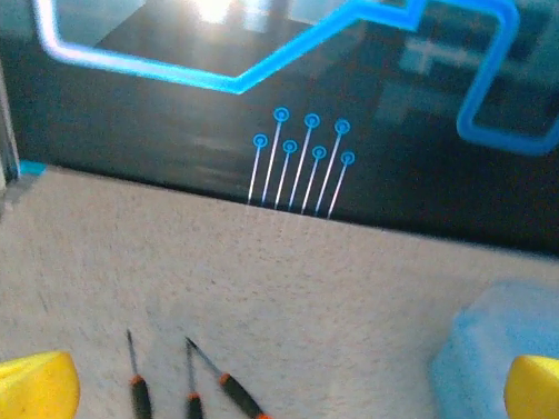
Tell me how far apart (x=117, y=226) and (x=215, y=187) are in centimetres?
13.9

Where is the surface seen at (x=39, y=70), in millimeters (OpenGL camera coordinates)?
(-274, 158, -495)

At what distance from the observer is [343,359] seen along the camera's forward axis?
407 millimetres

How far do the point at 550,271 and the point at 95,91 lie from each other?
631 mm

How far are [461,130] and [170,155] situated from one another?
1.178 feet

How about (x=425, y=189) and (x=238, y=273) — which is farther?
(x=425, y=189)

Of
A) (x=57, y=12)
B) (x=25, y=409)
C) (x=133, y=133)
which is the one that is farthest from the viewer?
(x=133, y=133)

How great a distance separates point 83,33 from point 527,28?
0.469 meters

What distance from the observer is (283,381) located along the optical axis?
0.377m

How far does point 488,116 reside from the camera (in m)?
0.504

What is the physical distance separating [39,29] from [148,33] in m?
0.119

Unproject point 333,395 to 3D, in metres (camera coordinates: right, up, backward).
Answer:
(0.048, -0.163, -0.375)

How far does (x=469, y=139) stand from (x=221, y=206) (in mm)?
317

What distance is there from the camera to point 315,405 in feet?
1.196

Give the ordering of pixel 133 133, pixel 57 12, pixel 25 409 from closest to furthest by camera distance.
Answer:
pixel 25 409
pixel 57 12
pixel 133 133

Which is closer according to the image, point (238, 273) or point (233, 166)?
point (238, 273)

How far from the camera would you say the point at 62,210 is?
1.617 feet

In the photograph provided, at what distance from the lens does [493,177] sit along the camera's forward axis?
551 millimetres

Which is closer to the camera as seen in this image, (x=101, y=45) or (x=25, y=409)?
(x=25, y=409)

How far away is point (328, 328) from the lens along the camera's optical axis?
0.433m

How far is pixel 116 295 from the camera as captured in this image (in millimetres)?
415

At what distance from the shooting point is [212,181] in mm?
572

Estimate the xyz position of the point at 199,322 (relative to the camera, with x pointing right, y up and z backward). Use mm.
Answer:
(-76, -108, -409)
